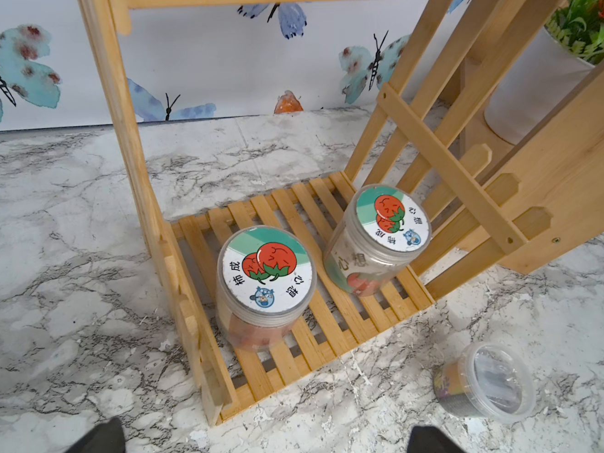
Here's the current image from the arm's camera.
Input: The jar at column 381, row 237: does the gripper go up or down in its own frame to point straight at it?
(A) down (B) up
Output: A
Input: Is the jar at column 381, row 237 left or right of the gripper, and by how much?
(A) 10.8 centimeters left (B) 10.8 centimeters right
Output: B
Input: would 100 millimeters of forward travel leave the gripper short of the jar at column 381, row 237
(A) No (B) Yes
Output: B
